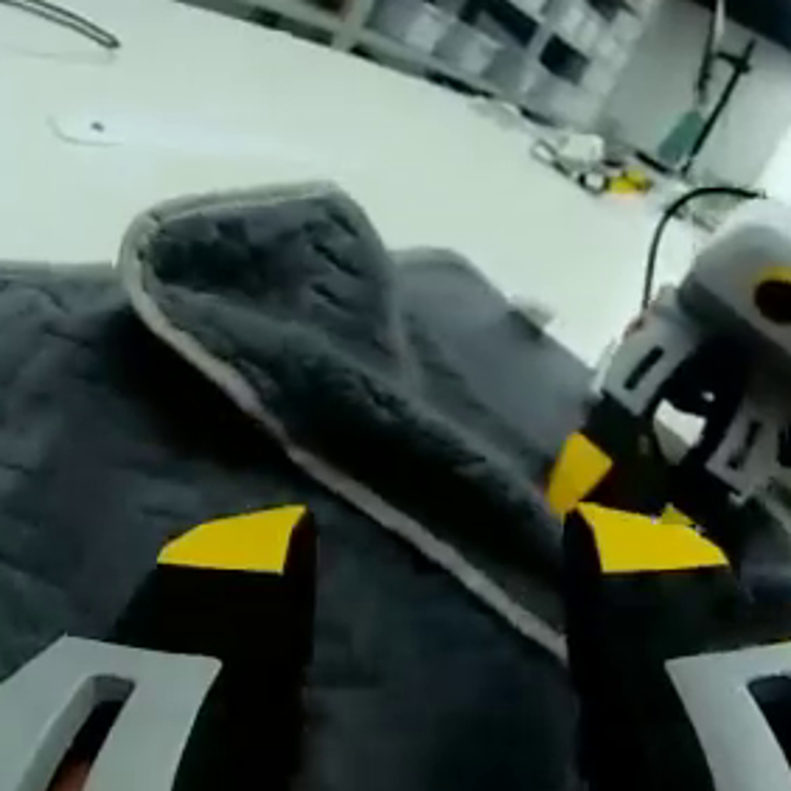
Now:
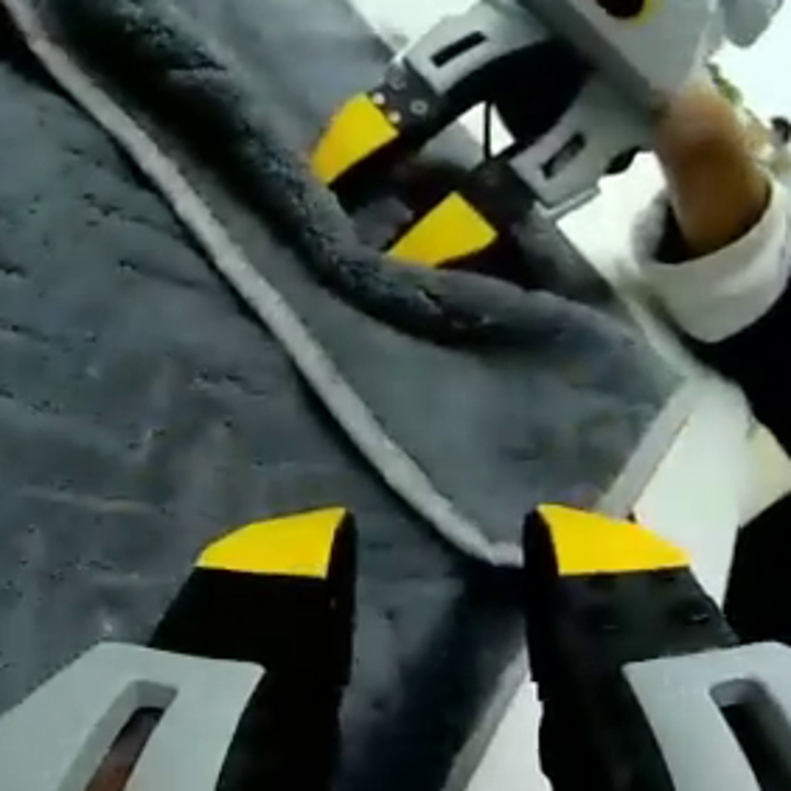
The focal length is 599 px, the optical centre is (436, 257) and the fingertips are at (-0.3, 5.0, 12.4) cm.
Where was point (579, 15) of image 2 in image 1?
[750, 327]
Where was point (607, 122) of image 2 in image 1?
[772, 401]
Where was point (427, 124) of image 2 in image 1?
[630, 444]
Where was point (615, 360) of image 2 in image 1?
out of view
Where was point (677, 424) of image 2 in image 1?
out of view
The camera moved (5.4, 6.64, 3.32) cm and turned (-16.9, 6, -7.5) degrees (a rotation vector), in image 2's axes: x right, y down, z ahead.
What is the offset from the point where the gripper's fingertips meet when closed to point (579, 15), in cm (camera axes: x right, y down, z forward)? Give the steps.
Match in image 1: (750, 327)
Lens distortion: too large to triangulate
Depth ≈ 21.2 cm
Right of the camera ≈ 5.5 cm
Down from the camera ≈ -9.3 cm
From the fingertips = (right, down, depth) - fingertips = (5.5, -9.3, 21.2) - (-0.3, 5.0, 12.4) = (5.8, -14.3, 8.8) cm
Between the fingers? no
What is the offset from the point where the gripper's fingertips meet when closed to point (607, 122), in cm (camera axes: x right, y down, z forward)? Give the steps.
Match in image 1: (772, 401)
Lens distortion: too large to triangulate
Depth ≈ 22.3 cm
Right of the camera ≈ 6.7 cm
Down from the camera ≈ -5.3 cm
From the fingertips = (right, down, depth) - fingertips = (6.7, -5.3, 22.3) - (-0.3, 5.0, 12.4) = (7.0, -10.3, 9.9) cm
Between the fingers? no
